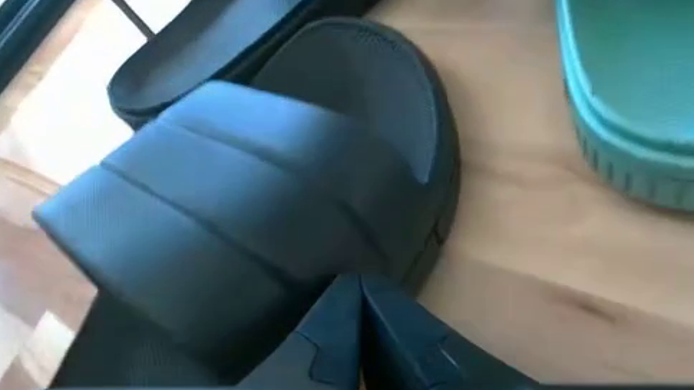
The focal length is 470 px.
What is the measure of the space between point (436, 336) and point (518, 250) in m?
0.073

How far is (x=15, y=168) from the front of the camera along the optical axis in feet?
0.928

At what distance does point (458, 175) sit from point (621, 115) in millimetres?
47

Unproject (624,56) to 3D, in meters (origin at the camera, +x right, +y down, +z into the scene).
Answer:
(0.072, -0.036, 0.127)

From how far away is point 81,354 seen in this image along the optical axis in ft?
0.565

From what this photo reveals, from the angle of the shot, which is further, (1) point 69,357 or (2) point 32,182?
(2) point 32,182

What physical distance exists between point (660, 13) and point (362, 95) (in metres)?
0.092

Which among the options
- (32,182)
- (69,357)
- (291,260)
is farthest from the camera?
(32,182)

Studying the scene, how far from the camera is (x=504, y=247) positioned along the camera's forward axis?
0.139 m

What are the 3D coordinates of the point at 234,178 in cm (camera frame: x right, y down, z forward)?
(-3.2, -0.5, 13.0)

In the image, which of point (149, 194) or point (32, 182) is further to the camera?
point (32, 182)

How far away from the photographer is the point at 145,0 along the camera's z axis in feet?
1.058

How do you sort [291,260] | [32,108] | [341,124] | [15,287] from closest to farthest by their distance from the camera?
1. [291,260]
2. [341,124]
3. [15,287]
4. [32,108]

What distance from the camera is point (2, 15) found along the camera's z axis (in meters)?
0.376

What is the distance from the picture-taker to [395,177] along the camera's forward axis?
12.9 cm

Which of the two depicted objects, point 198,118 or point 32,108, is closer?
point 198,118

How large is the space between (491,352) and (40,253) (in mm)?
222

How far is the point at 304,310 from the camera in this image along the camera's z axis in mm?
115

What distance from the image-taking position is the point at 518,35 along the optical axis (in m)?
0.177

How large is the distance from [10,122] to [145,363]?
25.8 cm

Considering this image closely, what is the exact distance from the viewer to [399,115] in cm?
16.0

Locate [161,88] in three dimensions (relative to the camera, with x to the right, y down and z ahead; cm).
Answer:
(-9.7, -5.6, 23.9)

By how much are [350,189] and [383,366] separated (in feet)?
0.178
